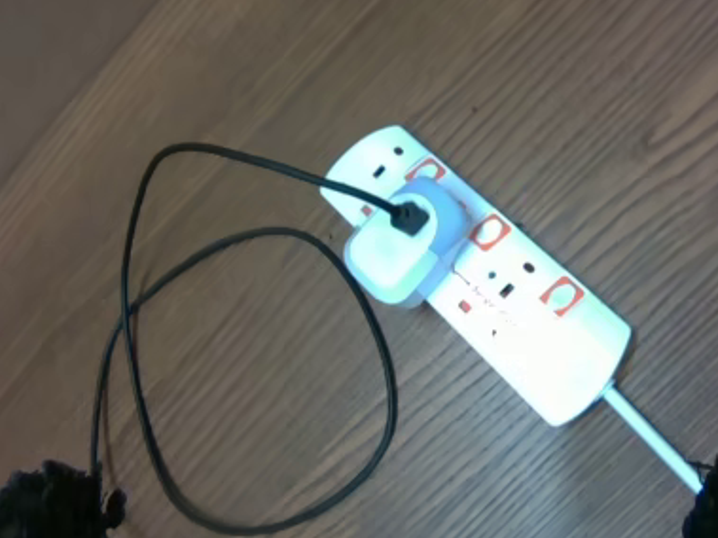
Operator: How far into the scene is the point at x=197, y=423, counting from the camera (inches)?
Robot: Approx. 16.7 inches
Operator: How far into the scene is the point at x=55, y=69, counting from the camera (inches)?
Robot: Approx. 20.4 inches
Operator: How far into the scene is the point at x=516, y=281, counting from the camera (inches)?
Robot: Approx. 13.0 inches
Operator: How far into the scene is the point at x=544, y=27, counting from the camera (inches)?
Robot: Approx. 15.0 inches
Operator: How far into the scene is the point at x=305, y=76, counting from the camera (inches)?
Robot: Approx. 17.6 inches
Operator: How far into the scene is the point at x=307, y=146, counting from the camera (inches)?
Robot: Approx. 17.1 inches
